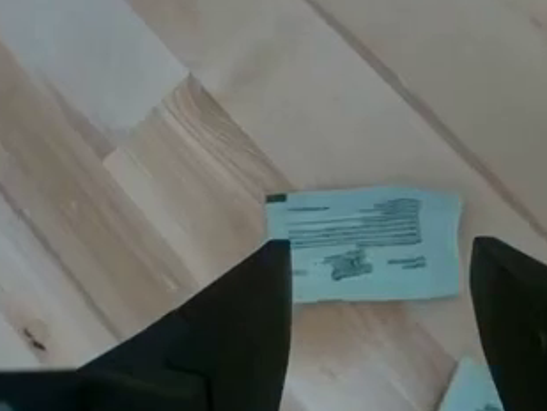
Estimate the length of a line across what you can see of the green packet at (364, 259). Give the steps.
Physical size ~ 3.3 cm
Opposite edges: (362, 189), (366, 300)
Apparent size = sqrt((366 - 362)**2 + (300 - 189)**2) = 111 px
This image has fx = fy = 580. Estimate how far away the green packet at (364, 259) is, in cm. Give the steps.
Depth = focal length * physical size / apparent size = 580 * 3.3 / 111 = 17.2 cm
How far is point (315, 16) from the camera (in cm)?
18.7
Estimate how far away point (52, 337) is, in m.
0.192
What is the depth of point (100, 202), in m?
0.194
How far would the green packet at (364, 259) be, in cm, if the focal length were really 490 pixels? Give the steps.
Depth = focal length * physical size / apparent size = 490 * 3.3 / 111 = 14.6 cm
